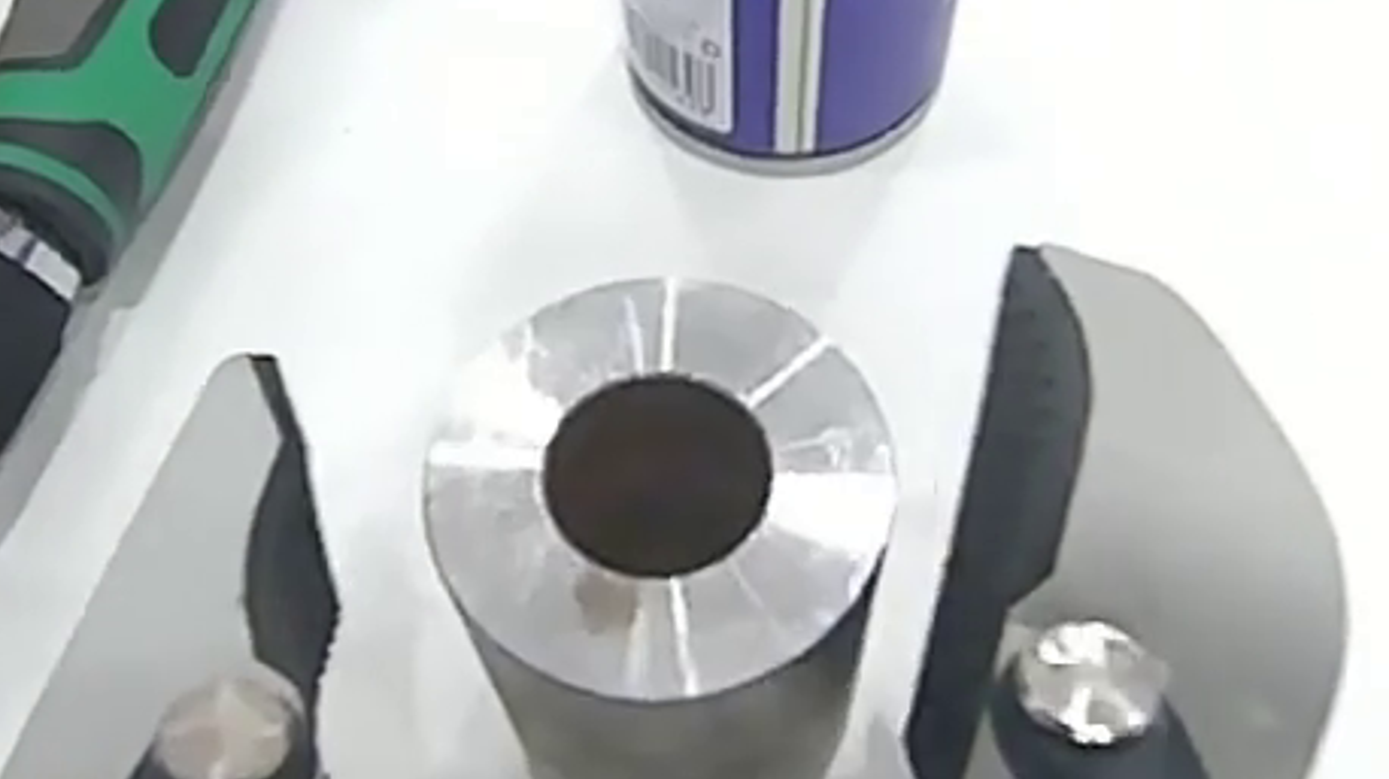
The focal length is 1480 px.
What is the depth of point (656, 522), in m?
0.13
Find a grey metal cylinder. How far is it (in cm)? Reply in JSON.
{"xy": [653, 504], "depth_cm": 12.6}
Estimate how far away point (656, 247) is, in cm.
19.2
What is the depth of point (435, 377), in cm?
18.4
